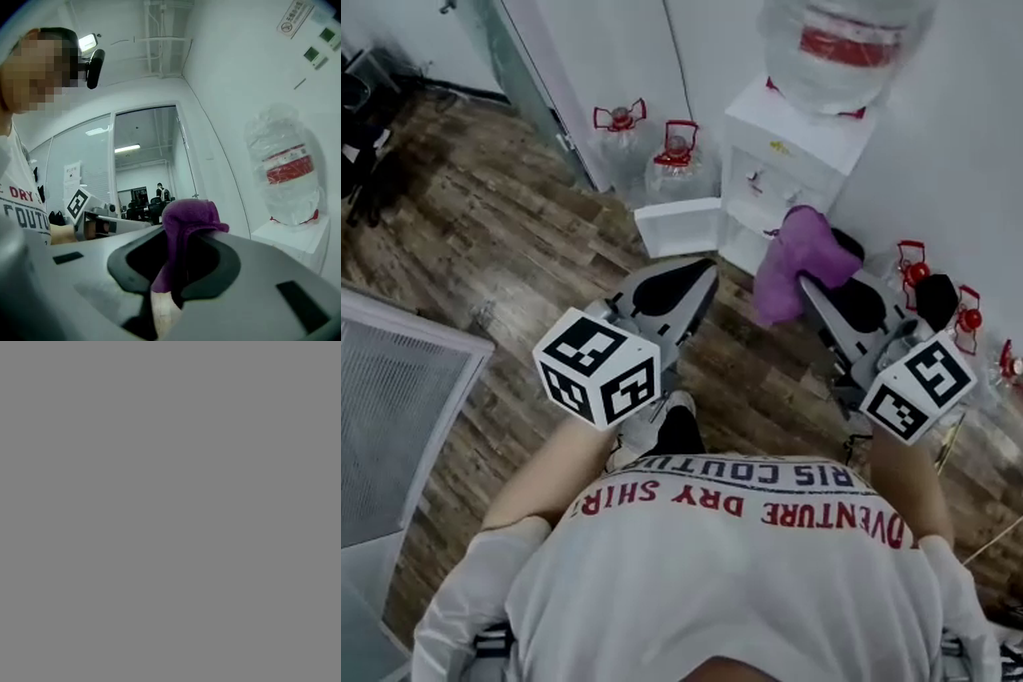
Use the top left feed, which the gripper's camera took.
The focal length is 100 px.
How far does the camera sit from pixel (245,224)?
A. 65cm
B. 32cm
A.
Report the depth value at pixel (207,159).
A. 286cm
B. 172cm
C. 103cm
C.
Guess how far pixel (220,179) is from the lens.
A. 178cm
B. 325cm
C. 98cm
C.
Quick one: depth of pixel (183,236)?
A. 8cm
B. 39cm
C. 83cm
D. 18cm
A.
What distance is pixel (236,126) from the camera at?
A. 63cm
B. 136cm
A.
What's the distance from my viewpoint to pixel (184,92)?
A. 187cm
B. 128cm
B.
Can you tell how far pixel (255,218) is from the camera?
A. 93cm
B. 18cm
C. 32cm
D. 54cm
D.
